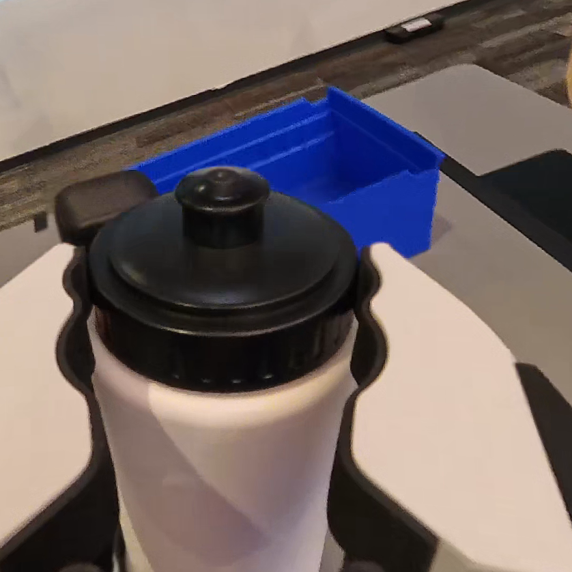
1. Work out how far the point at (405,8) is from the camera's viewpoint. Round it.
304 centimeters.
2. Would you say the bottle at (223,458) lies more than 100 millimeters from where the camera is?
Yes.
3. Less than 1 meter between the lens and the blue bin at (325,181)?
Yes.
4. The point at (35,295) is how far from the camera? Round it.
10 centimeters.
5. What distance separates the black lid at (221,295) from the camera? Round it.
11 centimeters.
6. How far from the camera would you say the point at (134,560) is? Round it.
18 centimeters.
